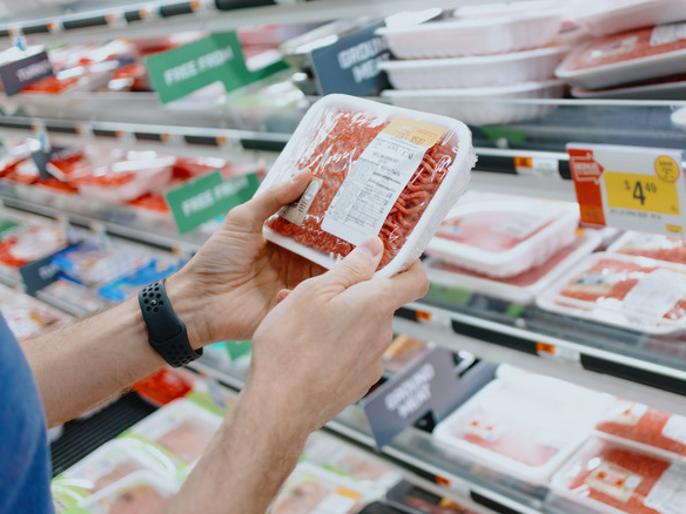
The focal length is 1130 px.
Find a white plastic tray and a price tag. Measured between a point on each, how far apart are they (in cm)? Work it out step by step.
White plastic tray: at (381, 114), depth ≈ 109.8 cm
Price tag: at (631, 188), depth ≈ 110.2 cm
Offset in the image plane ≈ 25.4 cm
Depth offset = 110.2 - 109.8 = 0.4 cm
Straight-line distance = √(offset in the image plane² + depth offset²) = √(25.4² + 0.4²) = 25.4 cm
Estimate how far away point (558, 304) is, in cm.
135.0
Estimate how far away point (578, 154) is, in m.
1.125
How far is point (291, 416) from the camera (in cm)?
95.5
